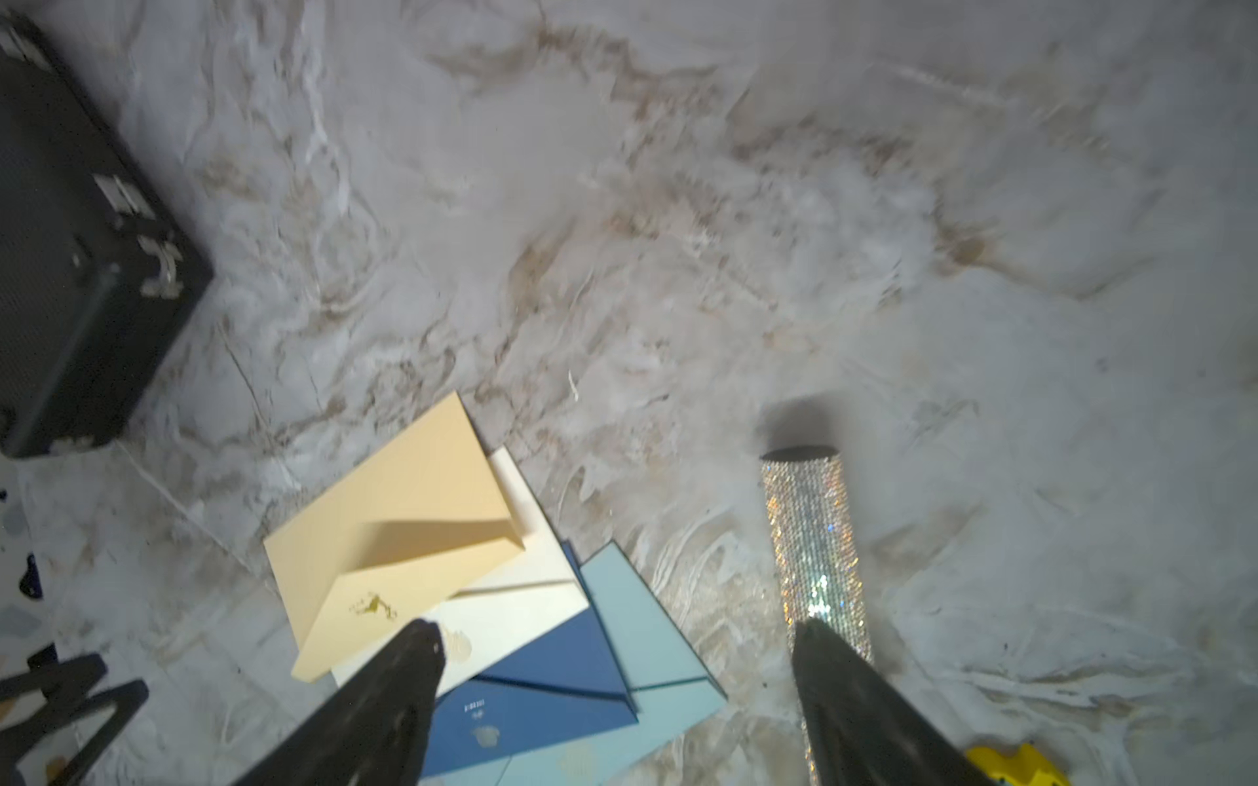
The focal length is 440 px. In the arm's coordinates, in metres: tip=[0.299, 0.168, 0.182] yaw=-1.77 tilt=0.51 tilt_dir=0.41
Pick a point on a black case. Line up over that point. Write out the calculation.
Black case: pixel (107, 276)
Where the gripper would land: (710, 469)
Offset right in the image ≈ -0.396 m
Offset up in the image ≈ 0.109 m
Image right, in the arm's axes = (cos(yaw), sin(yaw)) = (cos(-1.77), sin(-1.77)) = (-0.198, -0.980)
Image up, in the arm's axes = (-sin(yaw), cos(yaw)) = (0.980, -0.198)
Move = offset right × image right + offset up × image up = -0.396 × (-0.198, -0.980) + 0.109 × (0.980, -0.198) = (0.185, 0.366) m
Target = tip + move = (0.299, 0.168) + (0.185, 0.366) = (0.484, 0.534) m
Length of the move = √(0.185² + 0.366²) = 0.410 m
Already lined up (within 0.02 m)? 0.410 ≥ 0.02, so no
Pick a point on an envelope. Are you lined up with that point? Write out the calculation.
Envelope: pixel (408, 530)
Where the gripper would land: (710, 469)
Offset right in the image ≈ -0.209 m
Offset up in the image ≈ -0.055 m
Image right, in the arm's axes = (cos(yaw), sin(yaw)) = (cos(-1.77), sin(-1.77)) = (-0.198, -0.980)
Image up, in the arm's axes = (-sin(yaw), cos(yaw)) = (0.980, -0.198)
Move = offset right × image right + offset up × image up = -0.209 × (-0.198, -0.980) + (-0.055) × (0.980, -0.198) = (-0.013, 0.216) m
Target = tip + move = (0.299, 0.168) + (-0.013, 0.216) = (0.286, 0.384) m
Length of the move = √((-0.013)² + 0.216²) = 0.216 m
Lined up (within 0.02 m)? 0.216 ≥ 0.02, so no
